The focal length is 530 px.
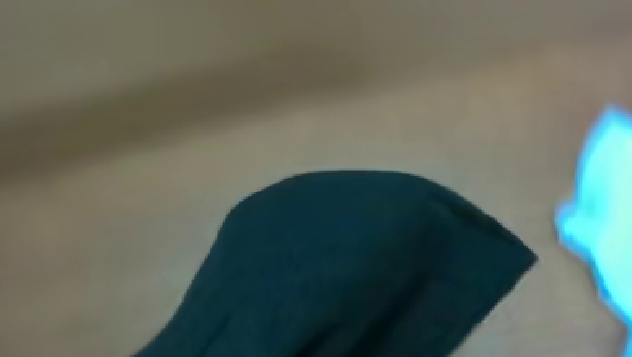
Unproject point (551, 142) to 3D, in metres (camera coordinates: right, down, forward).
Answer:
(0.201, -0.030, 0.480)

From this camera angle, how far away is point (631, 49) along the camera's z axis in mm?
504

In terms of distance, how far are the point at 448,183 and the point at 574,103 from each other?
0.13 m

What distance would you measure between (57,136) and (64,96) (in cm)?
6.8

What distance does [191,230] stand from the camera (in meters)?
0.48

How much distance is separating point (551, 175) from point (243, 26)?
0.28 m

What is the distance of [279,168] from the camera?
496 mm

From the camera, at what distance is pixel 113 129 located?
1.599 feet

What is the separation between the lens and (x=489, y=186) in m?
0.47

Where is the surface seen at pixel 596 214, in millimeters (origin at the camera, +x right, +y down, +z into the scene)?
(219, 29, 440)

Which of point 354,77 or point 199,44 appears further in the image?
point 354,77

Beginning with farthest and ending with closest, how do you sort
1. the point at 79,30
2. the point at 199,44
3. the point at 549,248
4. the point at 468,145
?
the point at 468,145, the point at 549,248, the point at 199,44, the point at 79,30

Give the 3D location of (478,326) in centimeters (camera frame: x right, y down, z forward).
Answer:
(12.7, 11.8, 43.0)

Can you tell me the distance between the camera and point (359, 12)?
1.376 feet

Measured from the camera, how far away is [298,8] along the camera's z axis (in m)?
0.40

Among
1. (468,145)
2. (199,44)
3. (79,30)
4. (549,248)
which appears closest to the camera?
(79,30)

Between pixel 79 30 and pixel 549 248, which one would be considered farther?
pixel 549 248

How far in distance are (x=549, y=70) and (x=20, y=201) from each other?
0.53m

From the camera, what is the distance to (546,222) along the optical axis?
0.46 metres

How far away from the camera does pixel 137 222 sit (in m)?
0.49

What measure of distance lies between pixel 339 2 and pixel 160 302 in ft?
0.97

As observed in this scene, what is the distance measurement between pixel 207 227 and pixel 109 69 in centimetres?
16.5
